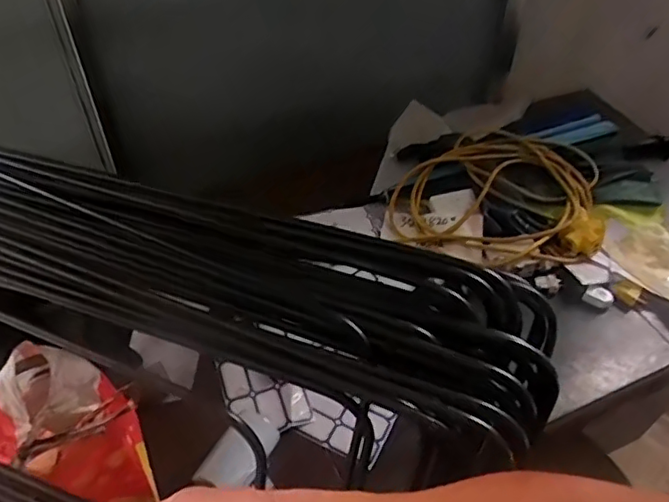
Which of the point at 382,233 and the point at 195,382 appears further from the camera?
the point at 382,233

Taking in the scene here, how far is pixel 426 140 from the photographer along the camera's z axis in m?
1.253

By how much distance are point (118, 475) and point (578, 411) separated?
66.8cm

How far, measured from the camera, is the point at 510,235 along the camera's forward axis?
3.568 ft

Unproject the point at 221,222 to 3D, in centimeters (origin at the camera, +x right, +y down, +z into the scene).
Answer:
(-12.0, -3.0, 63.1)

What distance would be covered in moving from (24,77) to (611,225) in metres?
1.321

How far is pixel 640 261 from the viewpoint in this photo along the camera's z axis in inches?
41.63

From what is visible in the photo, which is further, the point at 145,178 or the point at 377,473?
the point at 145,178

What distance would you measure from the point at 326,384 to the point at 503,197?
0.722 meters

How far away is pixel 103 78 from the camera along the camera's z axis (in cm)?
115.1

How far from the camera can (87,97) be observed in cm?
118.4

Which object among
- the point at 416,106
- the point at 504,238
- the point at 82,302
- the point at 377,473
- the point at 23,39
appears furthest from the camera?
the point at 23,39

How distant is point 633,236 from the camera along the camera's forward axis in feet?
3.571

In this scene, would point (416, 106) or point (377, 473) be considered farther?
point (416, 106)

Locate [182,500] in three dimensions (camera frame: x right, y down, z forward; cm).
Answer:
(-10.1, 16.5, 39.5)

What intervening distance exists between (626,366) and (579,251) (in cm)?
22.8

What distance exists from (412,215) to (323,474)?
50.6cm

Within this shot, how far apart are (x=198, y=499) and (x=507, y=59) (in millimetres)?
1083

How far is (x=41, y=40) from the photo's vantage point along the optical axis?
4.435ft

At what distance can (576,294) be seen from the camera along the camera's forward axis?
1007 mm

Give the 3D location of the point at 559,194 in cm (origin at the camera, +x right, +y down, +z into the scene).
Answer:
(43.7, -11.0, 115.7)

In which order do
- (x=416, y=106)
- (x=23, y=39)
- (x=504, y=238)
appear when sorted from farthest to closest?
(x=23, y=39) → (x=416, y=106) → (x=504, y=238)

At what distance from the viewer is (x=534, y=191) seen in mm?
1163
